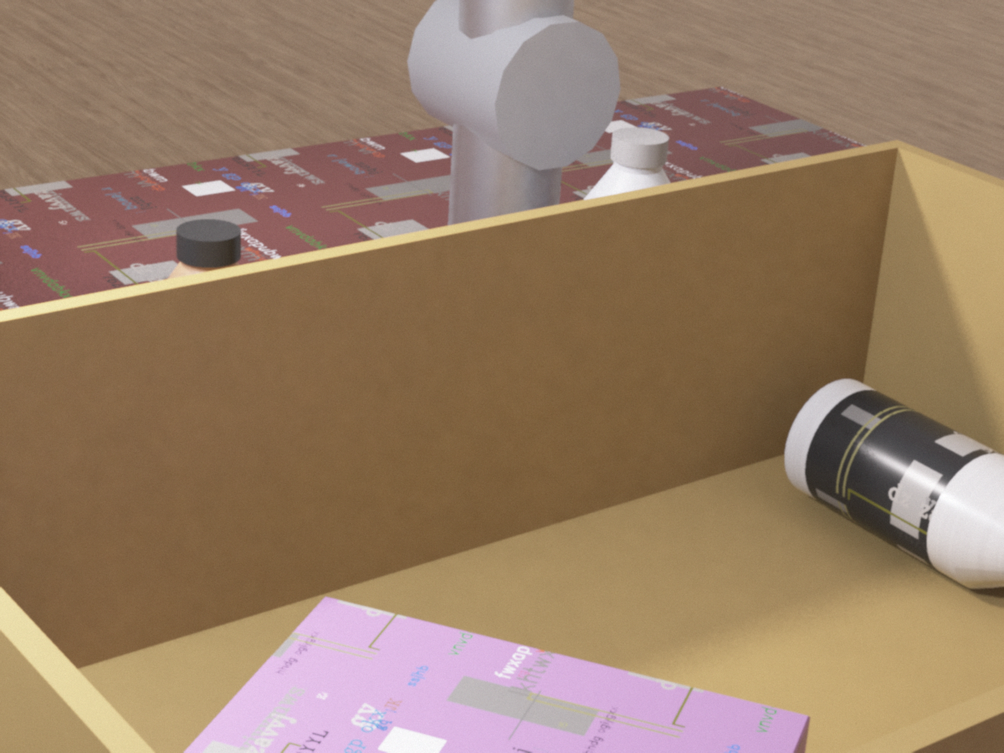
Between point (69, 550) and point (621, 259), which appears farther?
point (621, 259)

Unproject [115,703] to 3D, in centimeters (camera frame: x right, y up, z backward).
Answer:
(-16.2, -13.6, -83.6)

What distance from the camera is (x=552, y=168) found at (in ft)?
3.78

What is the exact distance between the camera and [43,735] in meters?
0.56

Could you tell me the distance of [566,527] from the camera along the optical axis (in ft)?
3.28

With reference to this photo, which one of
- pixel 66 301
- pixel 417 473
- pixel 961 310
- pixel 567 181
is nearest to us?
pixel 66 301

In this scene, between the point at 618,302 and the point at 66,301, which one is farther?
the point at 618,302

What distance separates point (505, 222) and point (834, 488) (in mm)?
225

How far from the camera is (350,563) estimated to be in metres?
0.93

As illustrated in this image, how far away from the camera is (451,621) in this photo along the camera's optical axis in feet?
2.99

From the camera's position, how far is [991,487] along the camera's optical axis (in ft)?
3.07

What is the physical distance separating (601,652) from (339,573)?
0.421ft

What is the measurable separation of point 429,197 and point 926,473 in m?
0.58

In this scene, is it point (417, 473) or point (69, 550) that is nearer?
point (69, 550)

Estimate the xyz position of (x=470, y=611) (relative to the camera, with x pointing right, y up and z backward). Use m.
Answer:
(-0.014, -0.108, -0.921)

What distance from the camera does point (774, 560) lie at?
982 mm

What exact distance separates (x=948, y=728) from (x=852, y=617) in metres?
0.38

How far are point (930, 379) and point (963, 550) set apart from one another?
152 mm

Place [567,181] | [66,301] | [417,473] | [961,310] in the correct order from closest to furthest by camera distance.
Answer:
[66,301] < [417,473] < [961,310] < [567,181]

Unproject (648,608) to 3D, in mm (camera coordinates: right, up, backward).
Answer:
(68, -108, -933)

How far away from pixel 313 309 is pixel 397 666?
174 mm

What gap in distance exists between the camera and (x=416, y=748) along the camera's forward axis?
0.72m

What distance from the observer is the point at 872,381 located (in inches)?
43.45
